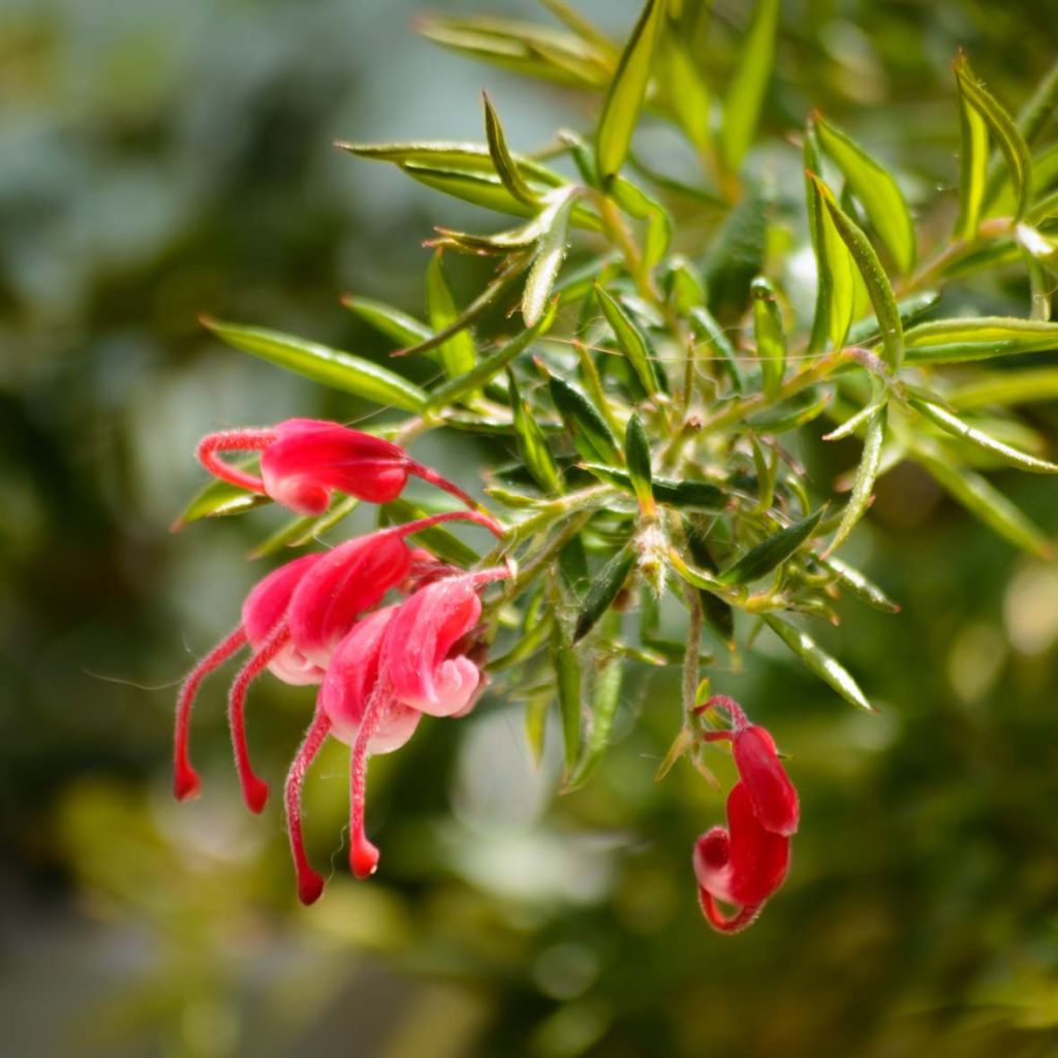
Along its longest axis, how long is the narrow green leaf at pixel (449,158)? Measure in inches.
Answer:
0.7 in
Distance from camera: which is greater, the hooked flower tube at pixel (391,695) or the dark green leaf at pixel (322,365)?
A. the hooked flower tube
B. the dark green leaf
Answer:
B
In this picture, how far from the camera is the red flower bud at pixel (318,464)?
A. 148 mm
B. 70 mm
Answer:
A
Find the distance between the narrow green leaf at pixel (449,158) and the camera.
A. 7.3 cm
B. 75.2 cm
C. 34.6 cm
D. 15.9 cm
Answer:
D
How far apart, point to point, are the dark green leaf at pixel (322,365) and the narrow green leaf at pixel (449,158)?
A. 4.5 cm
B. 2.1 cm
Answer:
B
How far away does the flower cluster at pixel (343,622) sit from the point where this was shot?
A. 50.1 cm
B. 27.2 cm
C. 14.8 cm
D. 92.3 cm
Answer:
C
